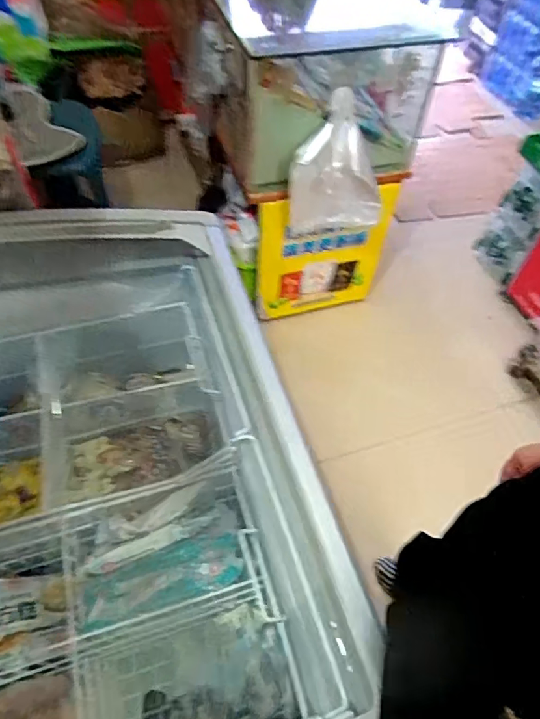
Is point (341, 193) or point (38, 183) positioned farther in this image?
point (38, 183)

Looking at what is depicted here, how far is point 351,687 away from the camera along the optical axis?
0.487m

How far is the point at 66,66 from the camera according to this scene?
1.913 metres

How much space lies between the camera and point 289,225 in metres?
1.439

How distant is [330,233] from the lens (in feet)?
4.984

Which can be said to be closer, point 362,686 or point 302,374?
point 362,686

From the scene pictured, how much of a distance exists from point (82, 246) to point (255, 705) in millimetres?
730

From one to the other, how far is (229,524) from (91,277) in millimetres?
473

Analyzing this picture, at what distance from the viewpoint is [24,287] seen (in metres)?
0.807

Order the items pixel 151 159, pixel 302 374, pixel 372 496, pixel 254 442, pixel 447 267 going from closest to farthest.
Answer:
pixel 254 442 < pixel 372 496 < pixel 302 374 < pixel 447 267 < pixel 151 159

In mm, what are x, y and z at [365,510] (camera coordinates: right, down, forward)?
(304, 483, 1516)

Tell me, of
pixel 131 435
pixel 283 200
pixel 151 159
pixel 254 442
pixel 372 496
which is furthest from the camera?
pixel 151 159

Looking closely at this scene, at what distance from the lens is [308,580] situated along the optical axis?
1.860ft

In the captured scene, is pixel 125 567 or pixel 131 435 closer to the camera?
pixel 125 567

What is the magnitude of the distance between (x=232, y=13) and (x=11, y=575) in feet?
7.712

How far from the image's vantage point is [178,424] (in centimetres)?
89.1

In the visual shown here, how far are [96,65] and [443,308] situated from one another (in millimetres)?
1665

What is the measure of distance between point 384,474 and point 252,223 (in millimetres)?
932

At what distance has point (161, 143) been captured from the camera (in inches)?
92.77

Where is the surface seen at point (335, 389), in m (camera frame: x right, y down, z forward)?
(0.253, 0.116, 1.861)

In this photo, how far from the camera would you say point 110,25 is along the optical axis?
2040mm

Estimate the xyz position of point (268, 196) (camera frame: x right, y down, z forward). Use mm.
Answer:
(-4, -448, 1355)

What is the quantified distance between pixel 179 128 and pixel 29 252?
1.716m
